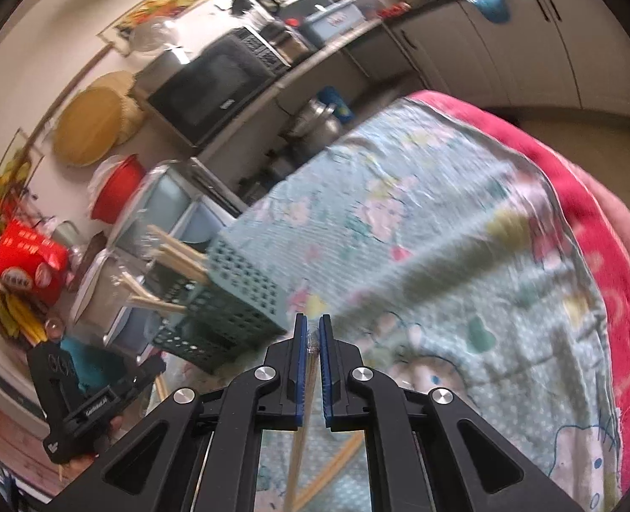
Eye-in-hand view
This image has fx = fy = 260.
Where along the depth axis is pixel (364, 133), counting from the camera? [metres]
From where the picture was taken, pixel (364, 133) is about 0.491 meters away.

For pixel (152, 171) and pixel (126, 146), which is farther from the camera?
When pixel (152, 171) and pixel (126, 146) are compared by camera distance, the farther is pixel (126, 146).

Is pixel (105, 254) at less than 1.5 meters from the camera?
yes

